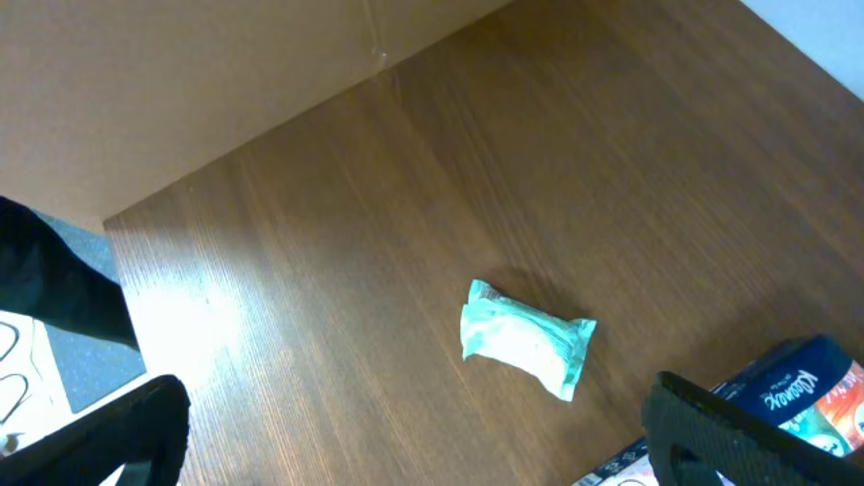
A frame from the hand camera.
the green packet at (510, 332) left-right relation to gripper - Right
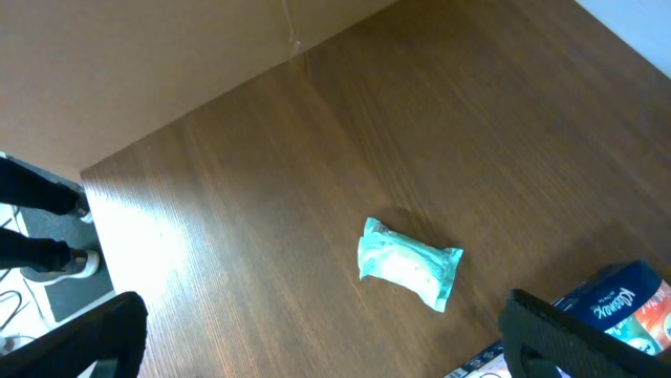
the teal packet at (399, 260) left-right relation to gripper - Right
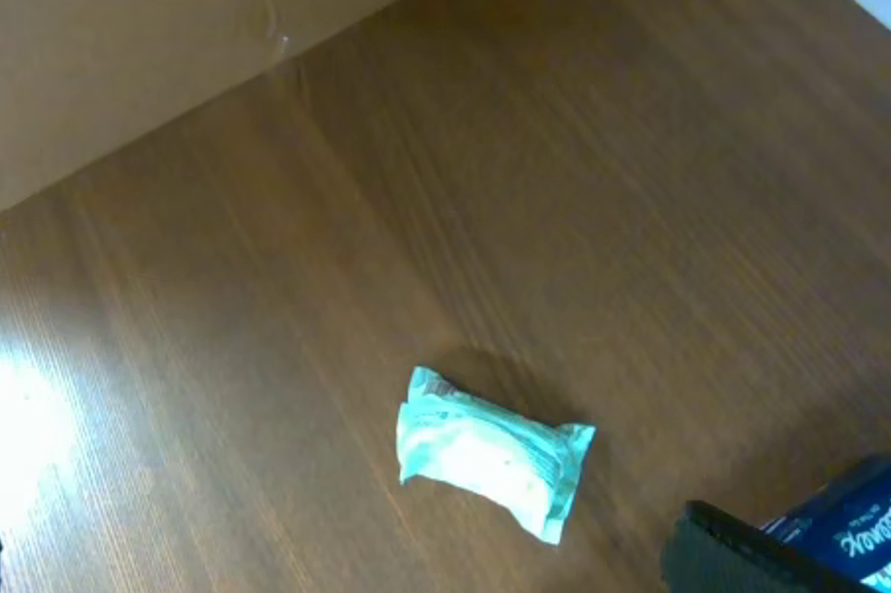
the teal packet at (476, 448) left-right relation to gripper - Right
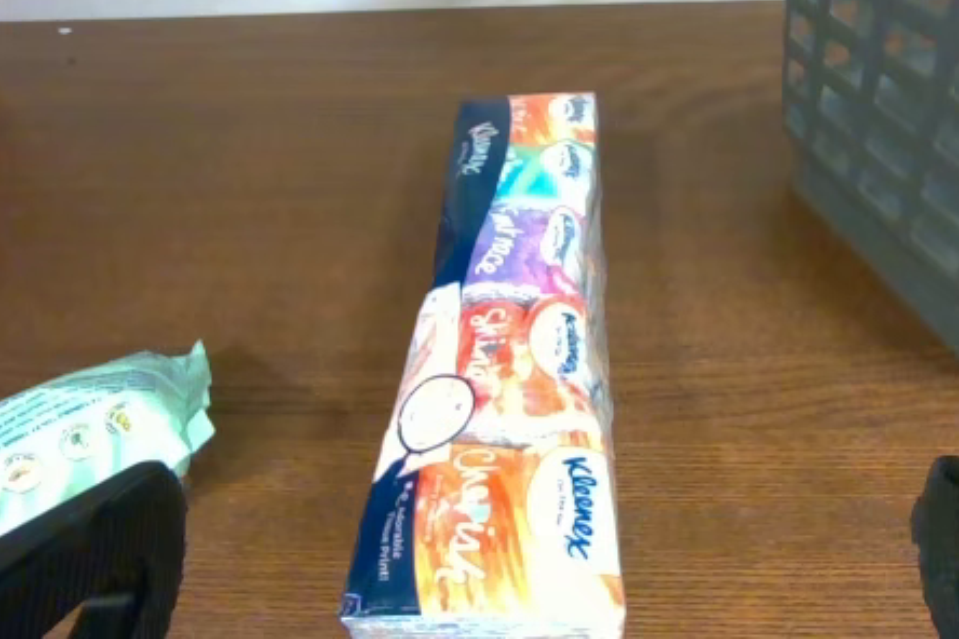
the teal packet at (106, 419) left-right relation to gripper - Left
